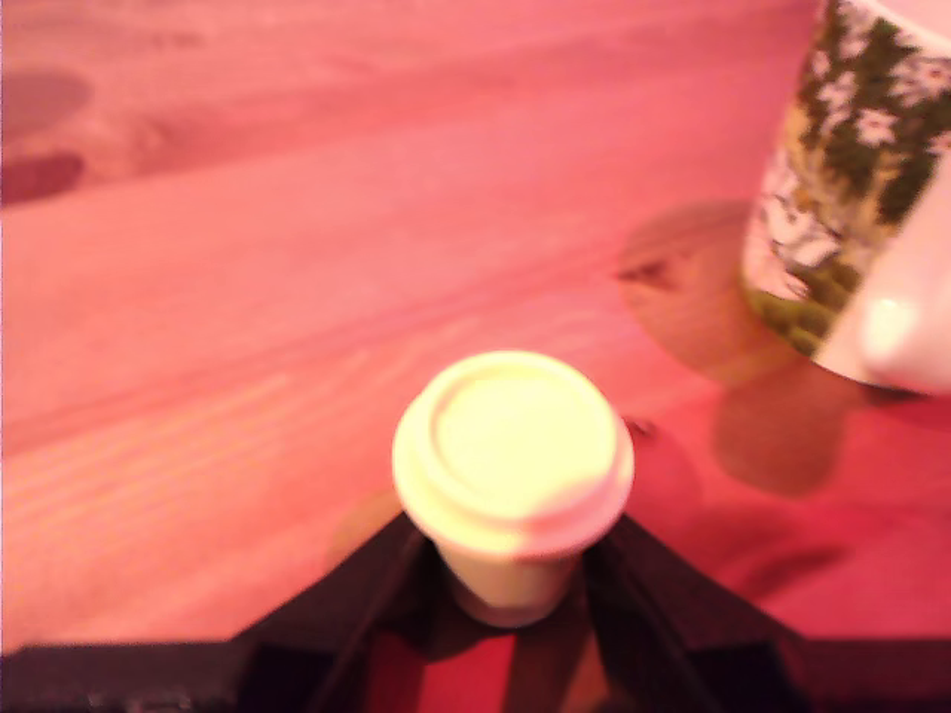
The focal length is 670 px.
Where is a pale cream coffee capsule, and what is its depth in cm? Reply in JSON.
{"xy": [513, 462], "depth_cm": 9.5}
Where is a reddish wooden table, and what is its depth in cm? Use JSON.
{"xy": [223, 297], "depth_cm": 17.8}
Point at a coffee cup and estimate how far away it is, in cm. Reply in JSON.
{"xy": [840, 195], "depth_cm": 14.4}
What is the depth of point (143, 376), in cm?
16.0
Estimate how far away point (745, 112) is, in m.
0.258
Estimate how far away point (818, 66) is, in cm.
14.4
